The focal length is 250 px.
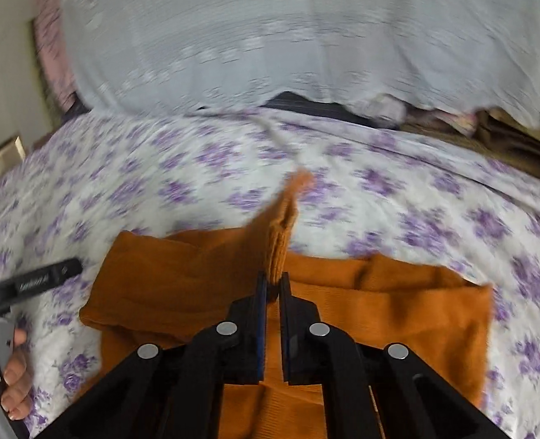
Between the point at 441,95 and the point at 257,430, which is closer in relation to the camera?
the point at 257,430

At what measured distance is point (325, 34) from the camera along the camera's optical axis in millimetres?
390

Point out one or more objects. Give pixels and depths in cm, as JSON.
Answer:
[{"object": "orange knit garment", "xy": [374, 306], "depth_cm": 18.1}, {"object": "purple-flowered bedsheet", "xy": [456, 203], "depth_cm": 24.2}]

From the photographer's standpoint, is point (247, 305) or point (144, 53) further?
point (144, 53)

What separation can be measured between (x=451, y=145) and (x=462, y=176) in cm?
10.1

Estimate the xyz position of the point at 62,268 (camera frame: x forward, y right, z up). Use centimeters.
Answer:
(16.5, -18.2, -4.4)

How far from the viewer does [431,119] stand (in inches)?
15.28

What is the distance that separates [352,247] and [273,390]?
0.160m

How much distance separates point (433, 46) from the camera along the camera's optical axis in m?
0.291

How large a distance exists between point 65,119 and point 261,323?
1.629 metres

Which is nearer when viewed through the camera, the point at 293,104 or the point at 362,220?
the point at 362,220

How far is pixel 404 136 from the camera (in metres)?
0.338

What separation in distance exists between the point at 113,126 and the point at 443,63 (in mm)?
834

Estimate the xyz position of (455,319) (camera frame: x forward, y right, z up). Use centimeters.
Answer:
(15.0, 14.7, -8.0)

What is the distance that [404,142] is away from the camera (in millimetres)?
308

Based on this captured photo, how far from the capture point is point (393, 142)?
317 millimetres

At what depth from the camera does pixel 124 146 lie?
0.484 meters

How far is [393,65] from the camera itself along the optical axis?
1.177ft
